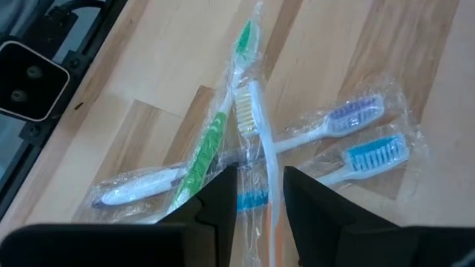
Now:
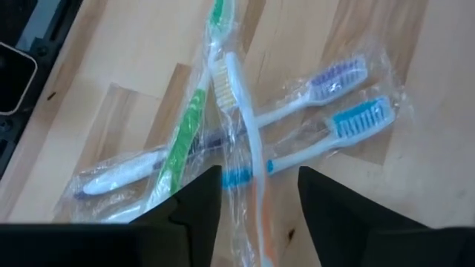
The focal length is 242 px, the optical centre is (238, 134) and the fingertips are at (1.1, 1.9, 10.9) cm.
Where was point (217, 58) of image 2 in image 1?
[241, 85]
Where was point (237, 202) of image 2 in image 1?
[251, 226]
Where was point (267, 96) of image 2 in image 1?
[286, 124]
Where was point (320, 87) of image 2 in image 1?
[338, 121]
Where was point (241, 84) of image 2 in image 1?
[262, 112]
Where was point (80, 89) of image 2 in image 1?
[106, 102]
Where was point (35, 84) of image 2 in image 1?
[66, 94]
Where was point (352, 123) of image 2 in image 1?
[368, 158]
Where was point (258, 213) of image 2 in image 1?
[271, 237]
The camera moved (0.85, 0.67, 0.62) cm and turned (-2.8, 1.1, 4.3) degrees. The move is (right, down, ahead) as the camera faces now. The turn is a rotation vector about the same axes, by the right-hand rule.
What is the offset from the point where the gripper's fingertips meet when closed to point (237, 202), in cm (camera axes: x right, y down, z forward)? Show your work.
Same point in image 1: (251, 226)
Lens distortion: small
With the camera's turn undone = (251, 226) rotated by (2.8, -1.1, -4.3) degrees = (252, 212)
Parallax in x = 252 - 237 = 15 px
Pixels from centre = 252 - 238 = 14 px
Depth = (focal length * move right - pixels from centre * move ahead) / parallax = (242 * 0.85 - 14 * 0.62) / 15 = (205.7 - 8.68) / 15 = 197.02 / 15 = 13.1 cm
Right of the camera = (x - centre x) * depth / focal length = (237 - 238) * 13.1 / 242 = -0.1 cm
Down from the camera = (y - centre y) * depth / focal length = (202 - 134) * 13.1 / 242 = 3.7 cm
Offset = (right, down, depth) - fingertips = (-0.1, 3.7, 13.1) - (1.1, 1.9, 10.9) = (-1.2, 1.8, 2.2) cm
Would the fingertips close on that exact spot? no
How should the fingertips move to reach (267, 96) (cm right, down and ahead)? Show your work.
Same point in image 1: (286, 124)
Lens distortion: small
With the camera's turn undone = (286, 124) rotated by (2.8, -1.1, -4.3) degrees = (280, 109)
Parallax in x = 280 - 267 = 13 px
Pixels from centre = 280 - 238 = 42 px
Depth = (focal length * move right - pixels from centre * move ahead) / parallax = (242 * 0.85 - 42 * 0.62) / 13 = (205.7 - 26.04) / 13 = 179.66 / 13 = 13.8 cm
Right of the camera = (x - centre x) * depth / focal length = (267 - 238) * 13.8 / 242 = 1.7 cm
Down from the camera = (y - centre y) * depth / focal length = (96 - 134) * 13.8 / 242 = -2.2 cm
Offset = (right, down, depth) - fingertips = (1.7, -2.2, 13.8) - (1.1, 1.9, 10.9) = (0.6, -4.1, 2.9) cm
Would the fingertips close on that exact spot? no
